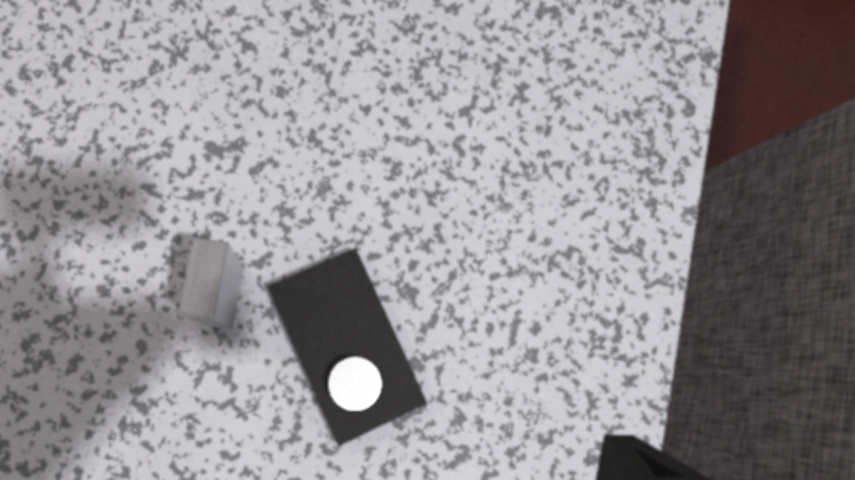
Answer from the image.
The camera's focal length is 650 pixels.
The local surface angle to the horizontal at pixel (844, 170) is 90°.
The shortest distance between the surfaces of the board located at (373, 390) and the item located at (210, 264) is 2 cm.
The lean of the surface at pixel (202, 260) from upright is 90°.
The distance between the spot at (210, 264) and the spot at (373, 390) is 14 cm.
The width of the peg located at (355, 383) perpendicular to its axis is 3 cm.
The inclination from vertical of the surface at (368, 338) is 90°.
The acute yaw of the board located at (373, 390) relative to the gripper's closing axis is 65°.
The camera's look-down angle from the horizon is 74°.
